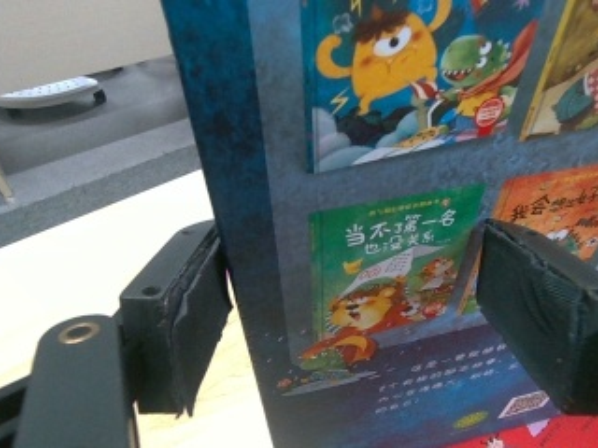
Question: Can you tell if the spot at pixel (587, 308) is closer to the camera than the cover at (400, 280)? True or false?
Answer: true

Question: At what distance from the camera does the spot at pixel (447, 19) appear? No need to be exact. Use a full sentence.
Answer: The camera sees the spot at pixel (447, 19) at a depth of 6 centimeters.

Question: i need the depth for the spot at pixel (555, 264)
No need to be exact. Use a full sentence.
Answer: The spot at pixel (555, 264) is at a depth of 7 centimeters.

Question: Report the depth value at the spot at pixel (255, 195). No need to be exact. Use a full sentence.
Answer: The estimated depth of the spot at pixel (255, 195) from the camera is 7 centimeters.

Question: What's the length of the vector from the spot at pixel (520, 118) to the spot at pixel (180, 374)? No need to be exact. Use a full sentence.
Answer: The actual distance between the spot at pixel (520, 118) and the spot at pixel (180, 374) is close to 8 centimeters.

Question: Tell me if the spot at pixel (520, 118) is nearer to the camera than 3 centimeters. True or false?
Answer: false

